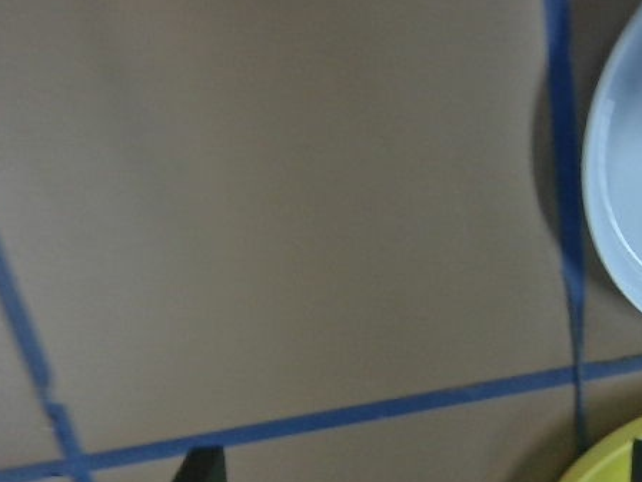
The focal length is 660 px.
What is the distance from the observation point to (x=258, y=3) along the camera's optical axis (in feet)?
0.916

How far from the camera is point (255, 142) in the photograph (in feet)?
0.990

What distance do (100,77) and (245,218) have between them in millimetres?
87

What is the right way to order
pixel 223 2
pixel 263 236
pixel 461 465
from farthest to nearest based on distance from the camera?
1. pixel 461 465
2. pixel 263 236
3. pixel 223 2

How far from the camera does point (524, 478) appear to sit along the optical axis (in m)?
0.375

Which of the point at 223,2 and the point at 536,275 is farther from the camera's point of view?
the point at 536,275

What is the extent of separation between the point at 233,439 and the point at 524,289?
172 mm

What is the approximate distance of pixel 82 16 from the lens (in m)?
0.281

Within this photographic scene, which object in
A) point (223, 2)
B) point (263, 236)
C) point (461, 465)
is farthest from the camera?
point (461, 465)

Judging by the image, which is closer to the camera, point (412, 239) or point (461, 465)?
point (412, 239)

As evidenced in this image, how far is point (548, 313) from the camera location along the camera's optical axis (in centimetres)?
33.5

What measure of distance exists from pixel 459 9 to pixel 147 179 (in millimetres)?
159

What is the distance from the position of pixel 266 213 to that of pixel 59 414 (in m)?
0.152

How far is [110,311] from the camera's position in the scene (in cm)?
33.2

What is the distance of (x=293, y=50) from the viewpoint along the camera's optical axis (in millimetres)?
287

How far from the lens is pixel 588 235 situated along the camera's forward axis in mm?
320

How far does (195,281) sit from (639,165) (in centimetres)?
22.0

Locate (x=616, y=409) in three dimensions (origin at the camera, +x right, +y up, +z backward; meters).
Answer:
(0.165, -0.094, -0.360)

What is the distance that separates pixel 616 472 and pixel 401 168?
0.724 ft

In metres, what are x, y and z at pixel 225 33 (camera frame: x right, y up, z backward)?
(-0.041, 0.089, -0.284)

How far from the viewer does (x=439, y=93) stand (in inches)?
11.54

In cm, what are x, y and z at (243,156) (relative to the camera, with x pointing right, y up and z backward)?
(-3.5, 3.9, -30.4)

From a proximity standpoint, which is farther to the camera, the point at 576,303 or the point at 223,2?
the point at 576,303
